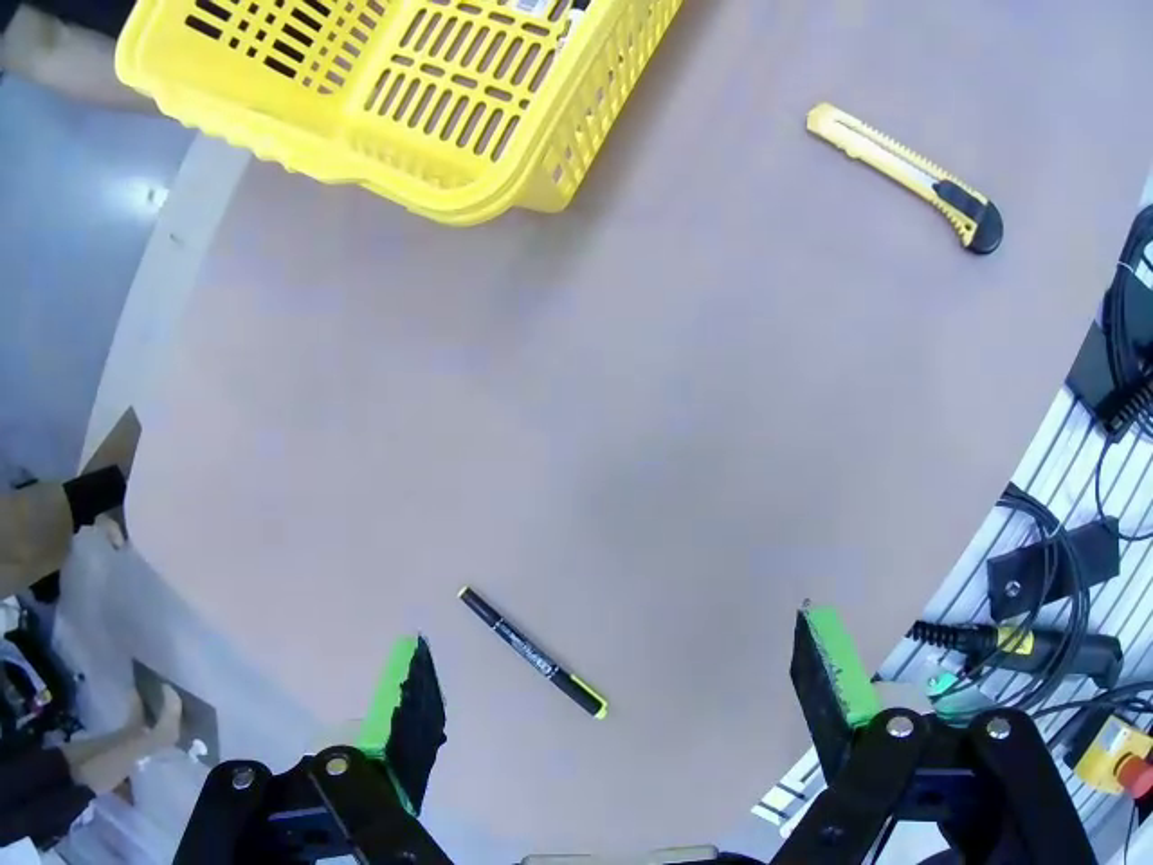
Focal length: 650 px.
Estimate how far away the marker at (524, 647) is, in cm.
46.1
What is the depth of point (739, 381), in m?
0.393
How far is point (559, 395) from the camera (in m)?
0.417
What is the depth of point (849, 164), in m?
0.360
